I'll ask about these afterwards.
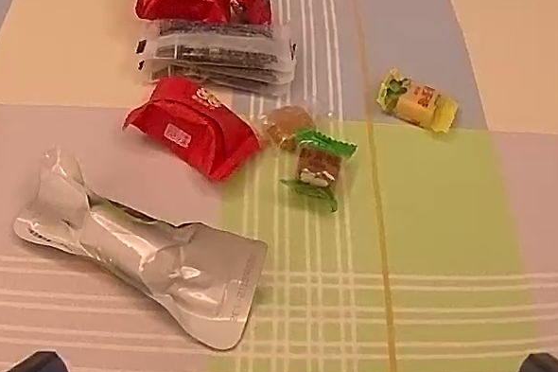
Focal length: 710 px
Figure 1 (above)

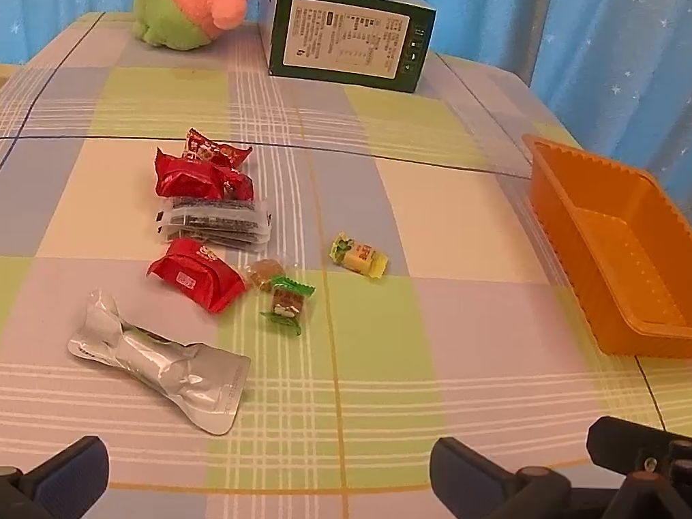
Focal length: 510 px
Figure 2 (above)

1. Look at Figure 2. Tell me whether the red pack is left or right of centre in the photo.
left
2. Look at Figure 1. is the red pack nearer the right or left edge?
left
